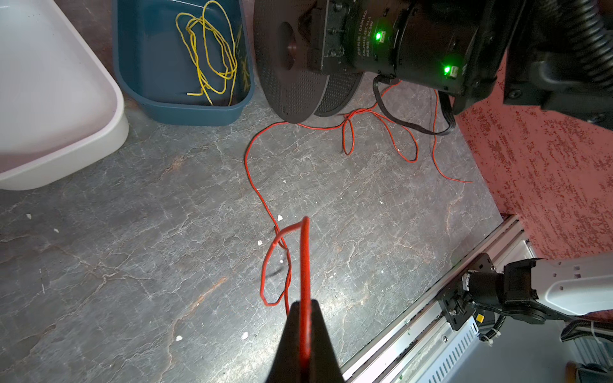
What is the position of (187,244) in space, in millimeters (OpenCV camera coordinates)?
(-158, 68, 293)

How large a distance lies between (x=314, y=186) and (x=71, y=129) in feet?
1.121

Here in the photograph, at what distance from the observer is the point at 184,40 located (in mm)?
357

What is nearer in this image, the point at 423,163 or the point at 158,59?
the point at 158,59

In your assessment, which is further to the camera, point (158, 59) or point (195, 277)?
point (158, 59)

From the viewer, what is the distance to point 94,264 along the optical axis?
0.252m

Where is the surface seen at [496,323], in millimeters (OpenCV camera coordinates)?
(419, 271, 467)

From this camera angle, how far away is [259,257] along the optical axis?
0.324 m

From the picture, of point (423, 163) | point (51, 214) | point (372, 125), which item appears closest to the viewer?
point (51, 214)

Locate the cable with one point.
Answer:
(304, 259)

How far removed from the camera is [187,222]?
299 millimetres

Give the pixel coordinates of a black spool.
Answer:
(291, 66)

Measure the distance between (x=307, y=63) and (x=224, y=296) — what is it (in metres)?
0.286

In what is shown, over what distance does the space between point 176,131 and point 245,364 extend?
1.052 feet

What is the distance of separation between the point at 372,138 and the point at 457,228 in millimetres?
291

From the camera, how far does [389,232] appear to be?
1.414ft

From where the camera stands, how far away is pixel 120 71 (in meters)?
0.253

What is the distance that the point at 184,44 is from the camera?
0.356 metres

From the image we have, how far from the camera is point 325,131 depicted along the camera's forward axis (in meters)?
0.432
